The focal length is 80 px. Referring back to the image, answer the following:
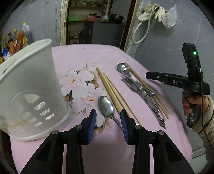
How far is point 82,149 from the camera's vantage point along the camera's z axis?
103 millimetres

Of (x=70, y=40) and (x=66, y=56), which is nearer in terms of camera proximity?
(x=66, y=56)

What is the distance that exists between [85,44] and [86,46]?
0.03m

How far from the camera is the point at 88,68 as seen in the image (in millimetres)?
247

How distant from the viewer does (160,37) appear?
1.780 ft

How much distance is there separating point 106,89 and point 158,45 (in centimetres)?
78.6

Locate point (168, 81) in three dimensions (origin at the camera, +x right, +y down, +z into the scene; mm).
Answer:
(129, -20, 139)

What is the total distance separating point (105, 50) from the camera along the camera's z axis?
1.207ft

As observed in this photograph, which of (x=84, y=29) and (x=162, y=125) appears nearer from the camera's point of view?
(x=162, y=125)

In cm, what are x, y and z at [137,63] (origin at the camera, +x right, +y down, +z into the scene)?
(12.5, -11.2, 31.8)

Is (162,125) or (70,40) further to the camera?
(70,40)

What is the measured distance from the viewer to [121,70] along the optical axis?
0.26 m

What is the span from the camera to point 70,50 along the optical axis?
309 millimetres

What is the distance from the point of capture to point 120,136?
0.13 m

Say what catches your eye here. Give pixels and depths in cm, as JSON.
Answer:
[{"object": "pink flowered cloth", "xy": [82, 56], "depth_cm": 29.1}]

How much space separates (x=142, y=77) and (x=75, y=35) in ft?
6.32

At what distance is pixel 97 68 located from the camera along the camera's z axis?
25.3 cm

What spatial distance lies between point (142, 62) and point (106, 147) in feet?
3.22
